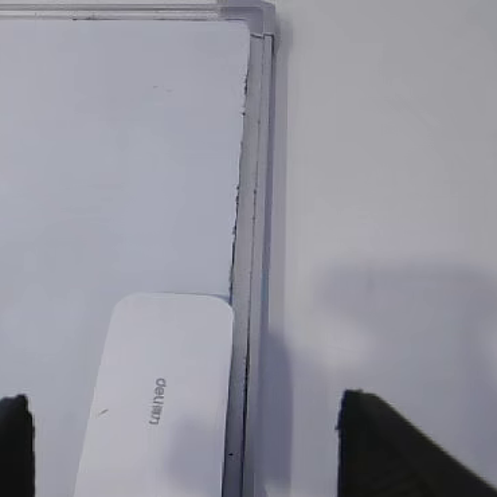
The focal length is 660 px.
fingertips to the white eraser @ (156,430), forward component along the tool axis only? Roughly 14.2 centimetres
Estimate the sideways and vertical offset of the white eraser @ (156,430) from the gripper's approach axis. Left by 0.9 centimetres / down by 10.1 centimetres
